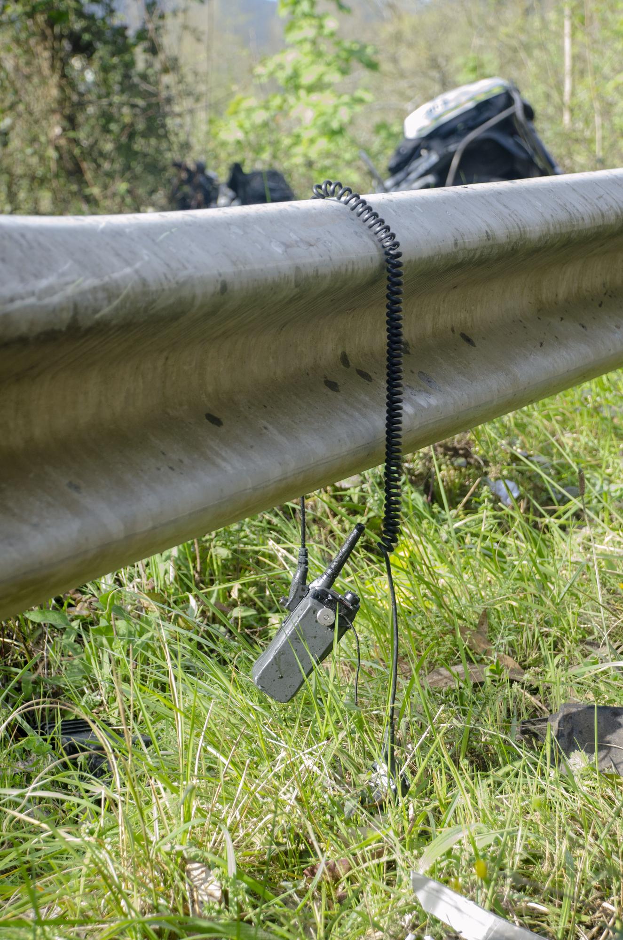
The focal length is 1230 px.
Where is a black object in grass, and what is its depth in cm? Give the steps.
Pixel: (86, 742)
Edges: (38, 732), (150, 746)
Span in the image = sqrt((150 - 38)^2 + (746 - 732)^2) = 113 px
Actual span: about 13.7 cm
Distance from the camera = focal length * actual span / span in the image = 1230 * 13.7 / 113 = 149.1 cm
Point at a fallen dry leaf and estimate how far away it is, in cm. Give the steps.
Pixel: (486, 647)
Edges: (468, 627), (520, 677)
Span in the image = sqrt((520 - 468)^2 + (677 - 627)^2) = 72 px
Actual span: about 9.2 cm
Distance from the camera = focal length * actual span / span in the image = 1230 * 9.2 / 72 = 157.2 cm
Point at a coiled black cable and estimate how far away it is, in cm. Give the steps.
Pixel: (389, 414)
Edges: (351, 189), (393, 771)
Span in the image = sqrt((393 - 351)^2 + (771 - 189)^2) = 584 px
Actual span: about 59.9 cm
Distance from the camera = focal length * actual span / span in the image = 1230 * 59.9 / 584 = 126.2 cm
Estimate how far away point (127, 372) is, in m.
1.093
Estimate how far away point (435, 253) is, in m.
1.252
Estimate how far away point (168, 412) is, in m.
1.125
